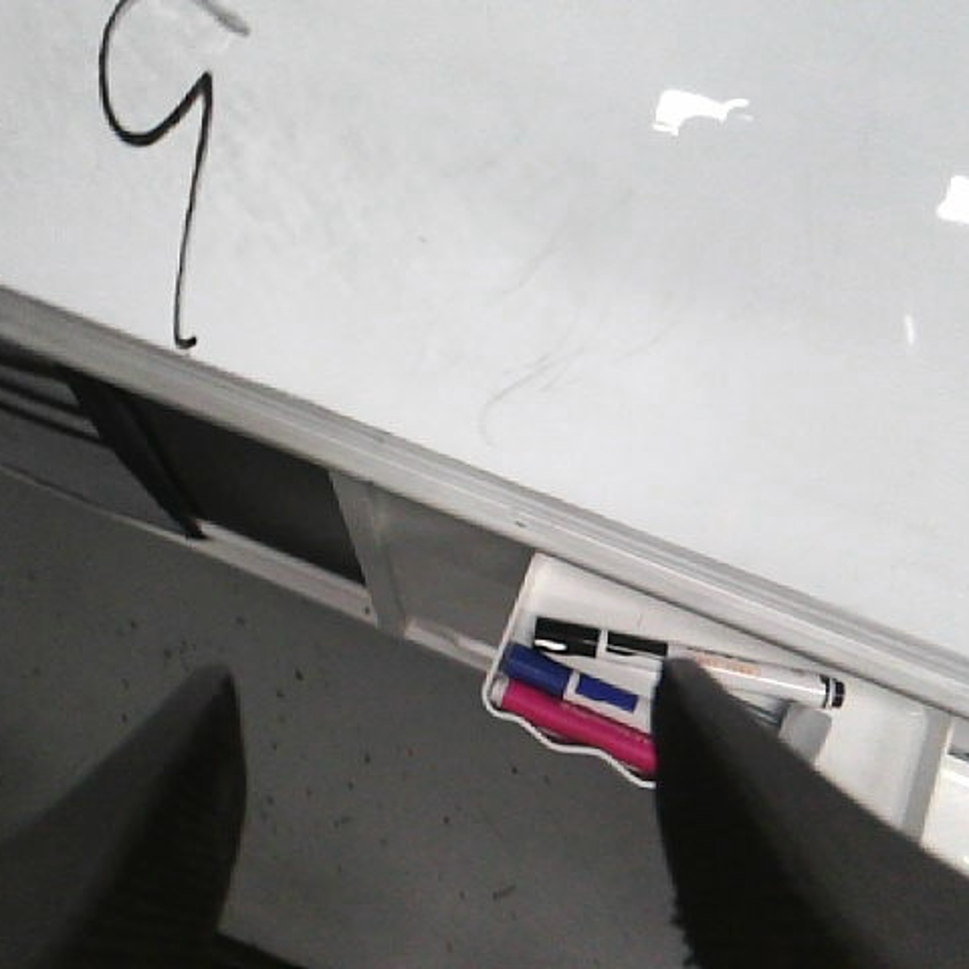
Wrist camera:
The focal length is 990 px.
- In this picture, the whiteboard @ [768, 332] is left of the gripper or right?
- Right.
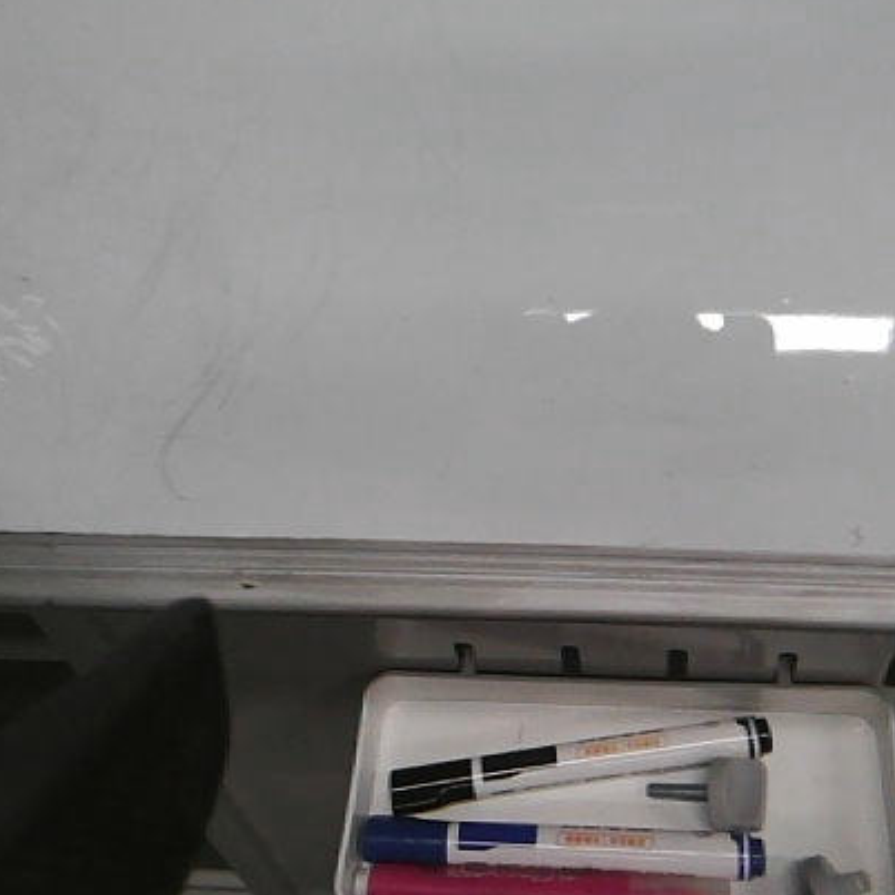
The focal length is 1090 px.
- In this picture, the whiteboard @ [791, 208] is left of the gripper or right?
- Right.
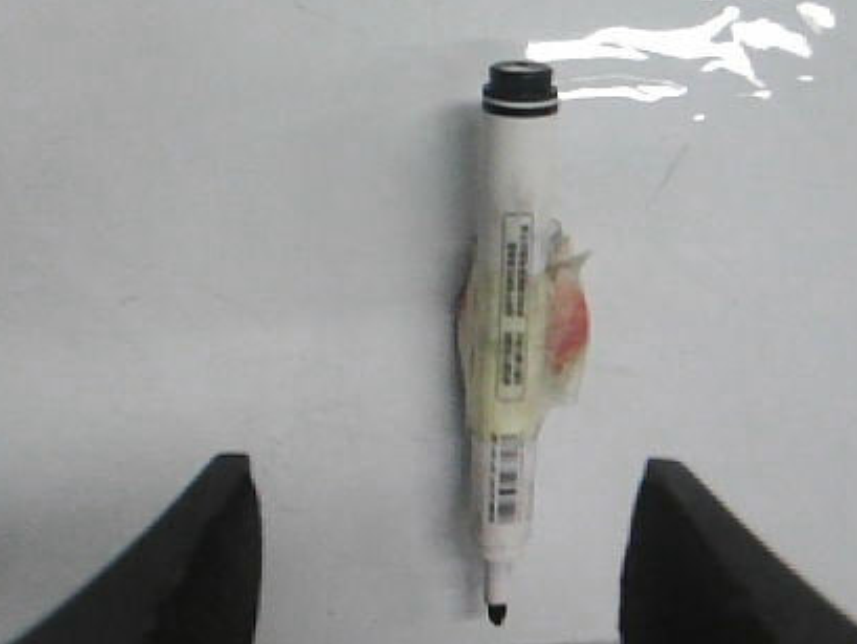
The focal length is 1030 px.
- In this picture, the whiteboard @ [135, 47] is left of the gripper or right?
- Left.
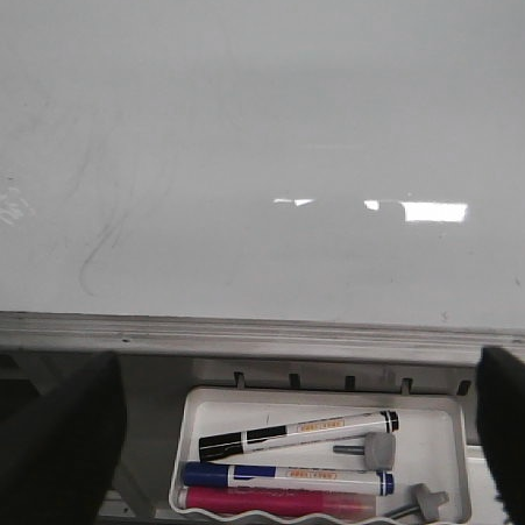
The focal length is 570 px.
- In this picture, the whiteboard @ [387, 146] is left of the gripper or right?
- Right.
